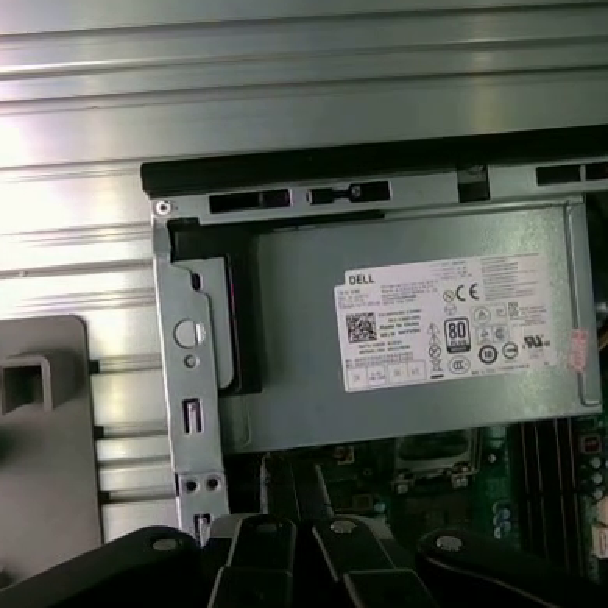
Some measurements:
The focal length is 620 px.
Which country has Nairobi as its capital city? Kenya
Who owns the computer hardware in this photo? The photo doesn't show who owns it, so I can't tell.
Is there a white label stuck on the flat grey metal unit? Yes, there is.
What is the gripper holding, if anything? Nothing that can be seen
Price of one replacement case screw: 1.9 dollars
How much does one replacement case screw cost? One replacement case screw costs 1.9 dollars.
Guess the length of the power-supply box at pixel (424, 315). Around 123 millimeters
The power-supply box at pixel (424, 315) width? Around 78 millimeters
